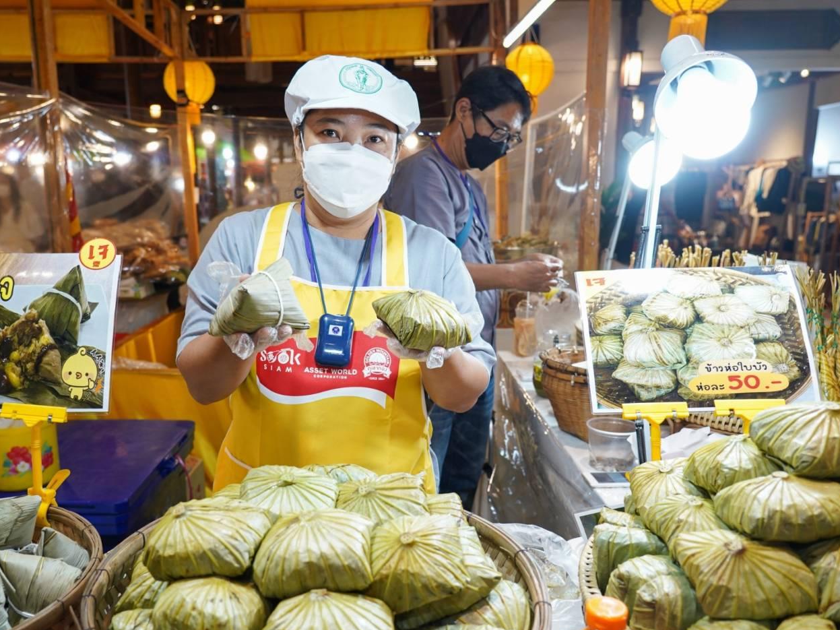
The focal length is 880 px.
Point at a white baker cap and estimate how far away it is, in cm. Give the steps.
Pixel: (351, 91)
Endpoints: (289, 83), (418, 102)
Size in the image = sqrt((418 - 289)^2 + (102 - 83)^2) = 130 px
Physical size: about 20.9 cm
Distance = focal length * physical size / size in the image = 880 * 20.9 / 130 = 141.5 cm
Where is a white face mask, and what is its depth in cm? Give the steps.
Pixel: (345, 177)
Endpoints: (302, 168), (389, 184)
Size in the image = sqrt((389 - 302)^2 + (184 - 168)^2) = 88 px
Physical size: about 14.2 cm
Distance = focal length * physical size / size in the image = 880 * 14.2 / 88 = 142.0 cm
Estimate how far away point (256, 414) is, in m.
1.432
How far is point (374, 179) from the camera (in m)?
1.427
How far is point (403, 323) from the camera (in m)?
1.165
